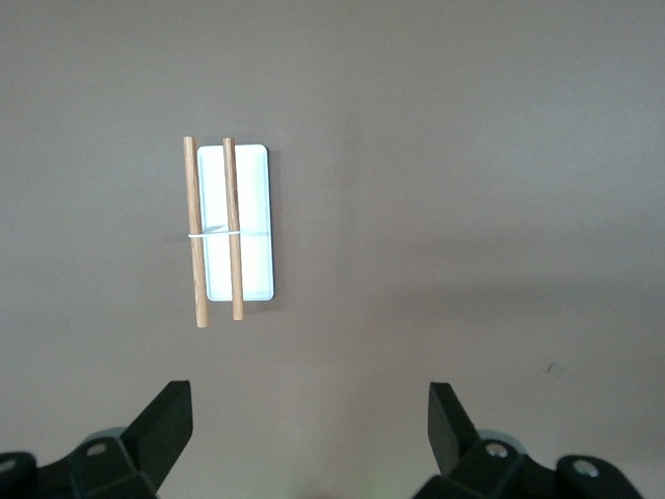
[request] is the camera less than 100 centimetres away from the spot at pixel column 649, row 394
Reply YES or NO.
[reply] YES.
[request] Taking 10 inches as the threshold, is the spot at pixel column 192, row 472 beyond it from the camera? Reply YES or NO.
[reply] YES.
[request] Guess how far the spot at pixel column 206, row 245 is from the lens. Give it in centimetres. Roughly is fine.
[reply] Estimated at 63 centimetres.
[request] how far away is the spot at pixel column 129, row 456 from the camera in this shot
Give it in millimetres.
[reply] 109 millimetres.
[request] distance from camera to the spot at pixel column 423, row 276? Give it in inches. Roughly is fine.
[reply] It's 25 inches away.
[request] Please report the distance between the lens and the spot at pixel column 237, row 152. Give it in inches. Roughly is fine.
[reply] It's 24 inches away.
